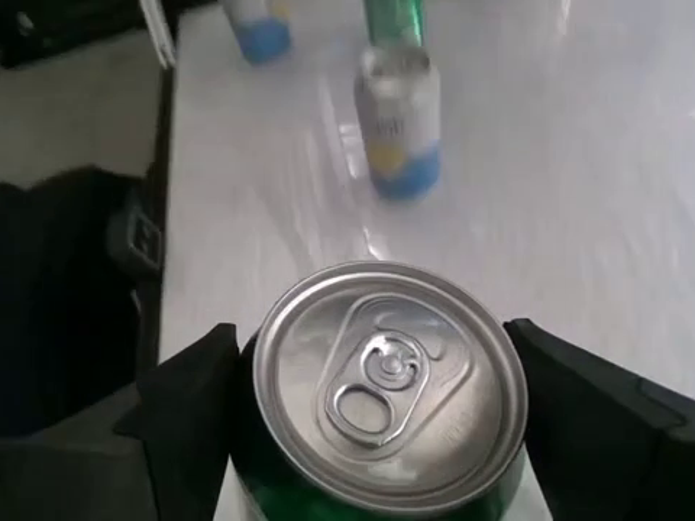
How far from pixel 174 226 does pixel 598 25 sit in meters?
0.494

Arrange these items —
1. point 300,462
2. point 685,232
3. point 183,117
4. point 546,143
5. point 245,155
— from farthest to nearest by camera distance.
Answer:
point 183,117, point 245,155, point 546,143, point 685,232, point 300,462

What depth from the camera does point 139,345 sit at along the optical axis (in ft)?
1.362

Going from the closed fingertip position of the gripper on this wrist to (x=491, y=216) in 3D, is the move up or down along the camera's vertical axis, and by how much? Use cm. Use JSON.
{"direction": "up", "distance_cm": 5.7}

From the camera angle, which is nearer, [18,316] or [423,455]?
[423,455]

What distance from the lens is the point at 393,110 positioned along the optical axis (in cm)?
34.0

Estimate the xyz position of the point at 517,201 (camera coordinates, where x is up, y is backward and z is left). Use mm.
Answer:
(51, -413, -148)

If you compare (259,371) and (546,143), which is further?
(546,143)

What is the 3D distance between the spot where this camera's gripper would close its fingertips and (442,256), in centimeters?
30.0

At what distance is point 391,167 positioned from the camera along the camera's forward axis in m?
0.391

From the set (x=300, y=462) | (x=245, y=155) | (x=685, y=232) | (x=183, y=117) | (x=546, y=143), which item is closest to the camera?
(x=300, y=462)

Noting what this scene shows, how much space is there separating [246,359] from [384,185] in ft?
1.120

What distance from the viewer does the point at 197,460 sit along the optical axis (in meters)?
0.075

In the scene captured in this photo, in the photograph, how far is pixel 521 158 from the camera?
17.13 inches

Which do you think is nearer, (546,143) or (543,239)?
(543,239)

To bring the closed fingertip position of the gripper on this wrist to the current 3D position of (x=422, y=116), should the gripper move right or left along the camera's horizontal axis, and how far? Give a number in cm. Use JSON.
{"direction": "right", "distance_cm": 4.8}

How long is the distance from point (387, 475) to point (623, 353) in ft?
1.049

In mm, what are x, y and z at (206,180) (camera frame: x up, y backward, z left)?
(87, -503, 153)

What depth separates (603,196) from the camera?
1.315 feet

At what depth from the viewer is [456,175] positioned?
44.0cm

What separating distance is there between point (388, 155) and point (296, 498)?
32.7 centimetres

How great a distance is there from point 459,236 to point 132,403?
1.200 ft

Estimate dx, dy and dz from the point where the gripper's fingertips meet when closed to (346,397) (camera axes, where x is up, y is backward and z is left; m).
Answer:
(-0.007, 0.021, 0.007)

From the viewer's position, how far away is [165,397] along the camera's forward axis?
0.222ft

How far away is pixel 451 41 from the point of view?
53.5 centimetres

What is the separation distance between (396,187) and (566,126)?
6.92 inches

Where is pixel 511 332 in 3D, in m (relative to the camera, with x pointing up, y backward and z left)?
(-0.015, -0.101, -0.035)
